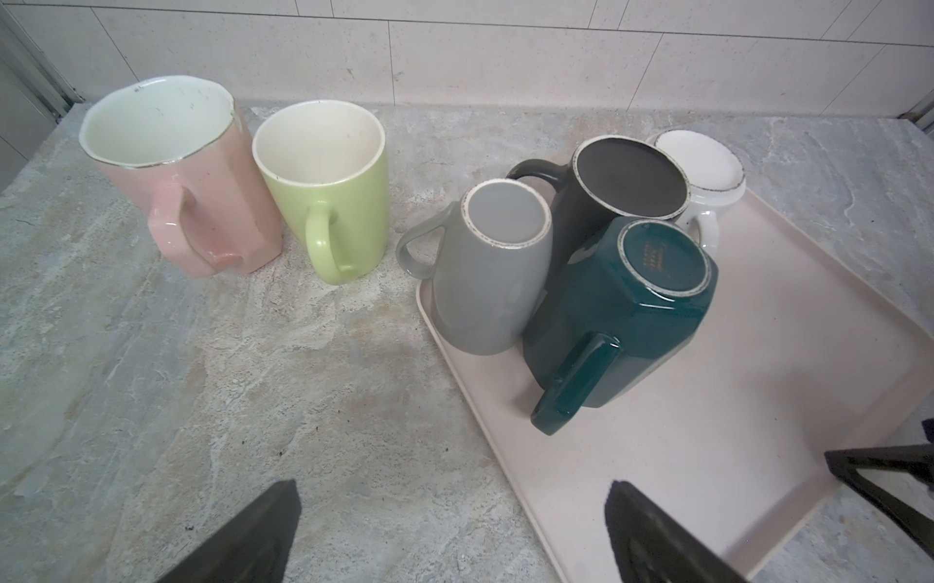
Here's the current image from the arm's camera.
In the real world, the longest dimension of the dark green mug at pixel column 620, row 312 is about 12.6 cm.
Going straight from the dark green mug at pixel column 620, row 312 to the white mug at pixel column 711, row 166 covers 18.1 cm.
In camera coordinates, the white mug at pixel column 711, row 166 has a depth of 25.2 cm.
